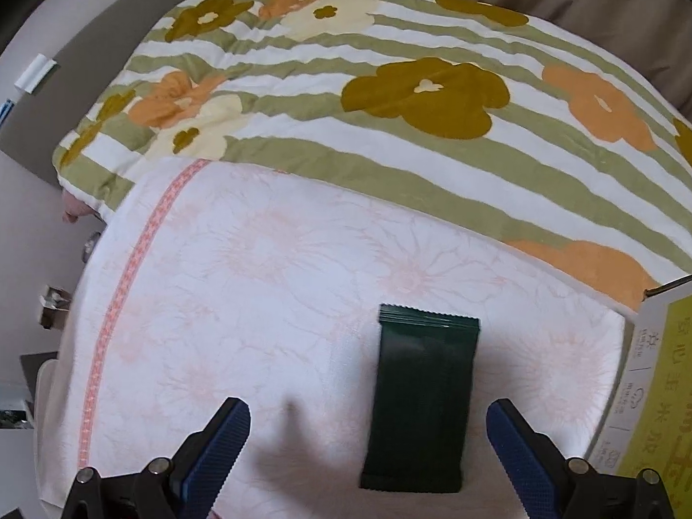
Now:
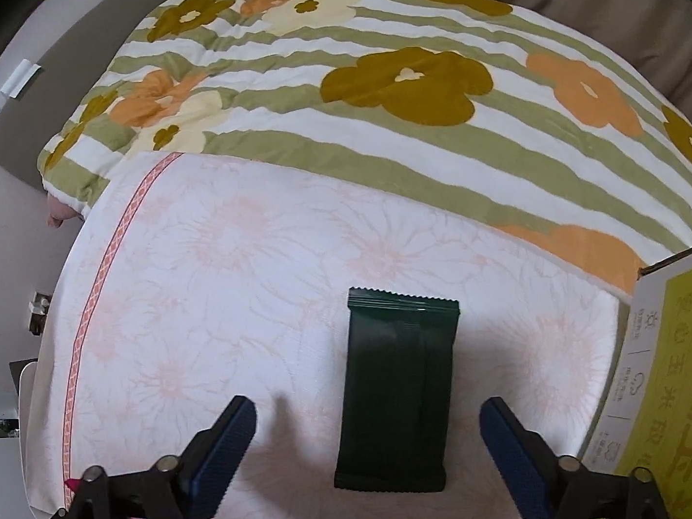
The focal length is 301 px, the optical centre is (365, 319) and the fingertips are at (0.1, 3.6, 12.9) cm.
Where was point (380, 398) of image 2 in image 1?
[406, 406]
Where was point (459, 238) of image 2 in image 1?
[480, 259]
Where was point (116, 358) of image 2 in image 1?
[143, 360]
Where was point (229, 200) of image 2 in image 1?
[261, 212]
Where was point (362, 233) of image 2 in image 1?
[392, 252]
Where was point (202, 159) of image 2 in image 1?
[230, 168]
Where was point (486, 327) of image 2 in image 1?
[503, 343]
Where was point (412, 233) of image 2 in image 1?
[438, 253]
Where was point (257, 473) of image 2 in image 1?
[283, 474]
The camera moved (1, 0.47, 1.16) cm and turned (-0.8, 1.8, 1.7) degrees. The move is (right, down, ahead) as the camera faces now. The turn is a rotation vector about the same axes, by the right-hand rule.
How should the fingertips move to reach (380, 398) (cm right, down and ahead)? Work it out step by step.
In image 1: (406, 406)
Lens distortion: small
Without the rotation = (406, 406) rotated by (0.8, -1.8, -1.7) degrees = (399, 400)
Parallax in x = 399 - 380 = 19 px
Pixels from centre = 399 - 365 = 34 px
Depth = (focal length × move right - pixels from centre × move ahead) / parallax = (301 × 1 - 34 × 1.16) / 19 = (301 - 39.44) / 19 = 261.56 / 19 = 13.8 cm
Right of the camera = (x - centre x) × depth / focal length = (380 - 365) × 13.8 / 301 = 0.7 cm
Down from the camera = (y - centre y) × depth / focal length = (398 - 319) × 13.8 / 301 = 3.6 cm
Offset = (right, down, depth) - fingertips = (0.7, 3.6, 13.8) - (0.1, 3.6, 12.9) = (0.6, 0.0, 0.9) cm
Between the fingers? maybe
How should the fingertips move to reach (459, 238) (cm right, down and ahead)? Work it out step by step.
In image 1: (480, 259)
Lens distortion: small
Without the rotation = (480, 259) rotated by (0.8, -1.8, -1.7) degrees = (468, 252)
Parallax in y = 252 - 238 = 14 px
Pixels from centre = 252 - 319 = -67 px
Depth = (focal length × move down - pixels from centre × move ahead) / parallax = (301 × 0.47 - (-67) × 1.16) / 14 = (141.47 - (-77.72)) / 14 = 219.19 / 14 = 15.7 cm
Right of the camera ≈ 5.2 cm
Down from the camera ≈ -4.4 cm
Offset = (right, down, depth) - fingertips = (5.2, -4.4, 15.7) - (0.1, 3.6, 12.9) = (5.1, -8.0, 2.8) cm
Between the fingers? no
